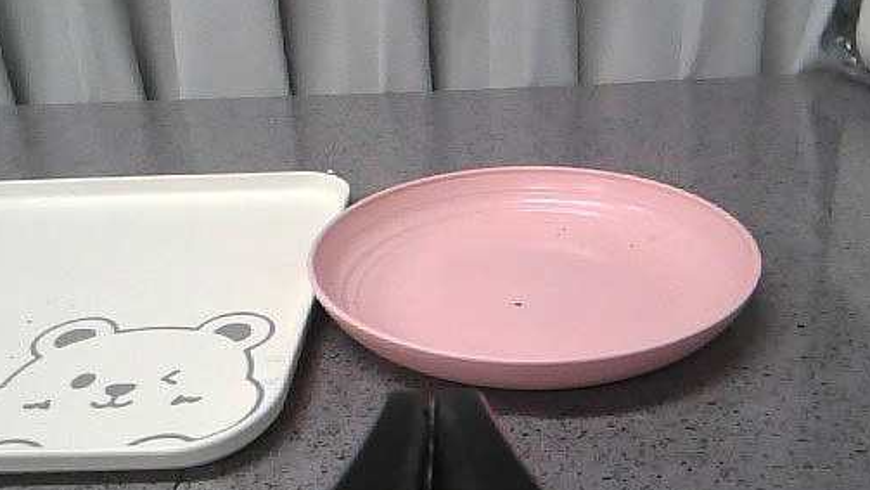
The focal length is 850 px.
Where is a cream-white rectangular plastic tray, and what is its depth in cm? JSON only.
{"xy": [109, 322], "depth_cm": 38.7}
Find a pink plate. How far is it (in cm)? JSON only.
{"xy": [486, 276], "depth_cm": 40.6}
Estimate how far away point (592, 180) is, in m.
0.462
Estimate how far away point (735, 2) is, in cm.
72.2
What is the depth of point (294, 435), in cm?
31.1
